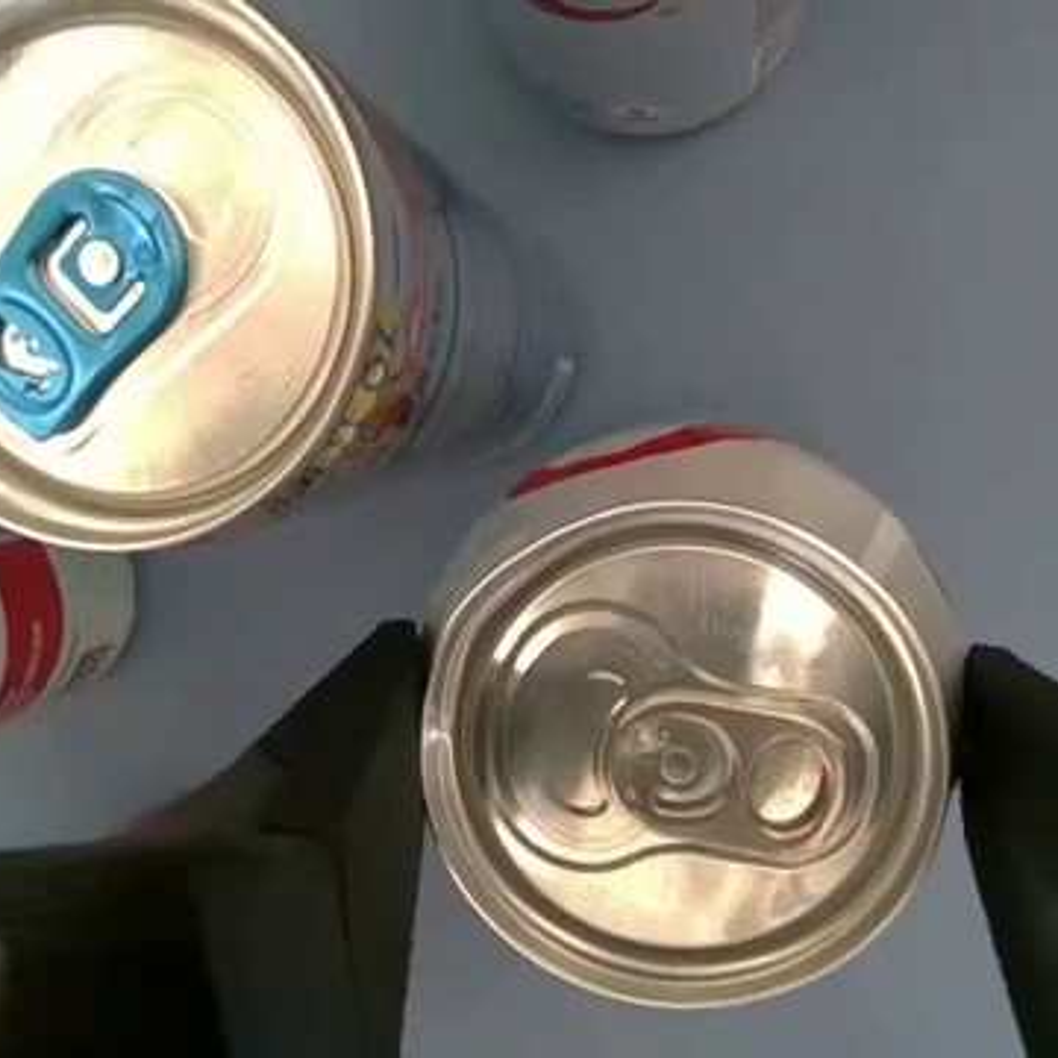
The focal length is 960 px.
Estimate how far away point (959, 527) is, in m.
0.211
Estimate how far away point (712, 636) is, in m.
0.097
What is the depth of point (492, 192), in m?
0.209
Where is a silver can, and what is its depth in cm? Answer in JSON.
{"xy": [648, 69], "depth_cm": 17.1}
